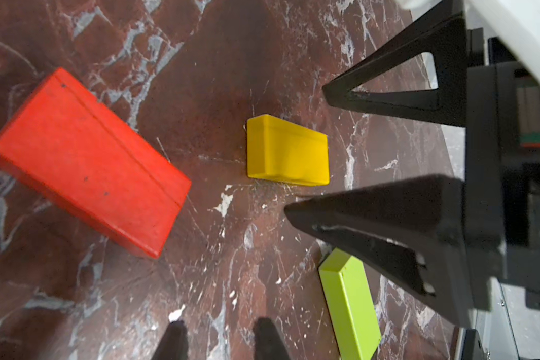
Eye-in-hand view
I need to know whether the lime green block @ (352, 309) is less than 300 mm from the hand's fingertips.
Answer: Yes
I need to know whether the red block @ (87, 163) is less than 100 mm from the hand's fingertips.
Answer: Yes
